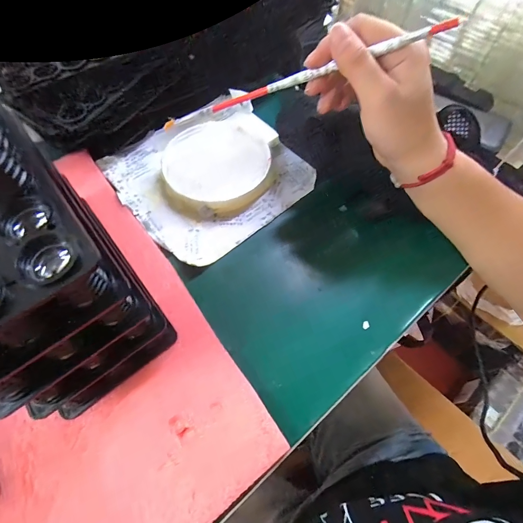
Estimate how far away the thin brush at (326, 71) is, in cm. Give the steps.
Edges: (162, 128), (463, 19)
Actual size across the view ≈ 25.3 cm
Size in pixels = √((463 − 162)² + (128 − 19)²) = 320 px
Focal length ≈ 300 px
Depth = focal length × actual size ÷ size in pixels = 300 × 25.3 ÷ 320 = 23.7 cm
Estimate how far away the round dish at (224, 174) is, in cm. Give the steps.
Edges: (161, 171), (274, 171)
Actual size across the view ≈ 12.9 cm
Size in pixels = 274 − 161 = 113 px
Depth = focal length × actual size ÷ size in pixels = 300 × 12.9 ÷ 113 = 34.2 cm
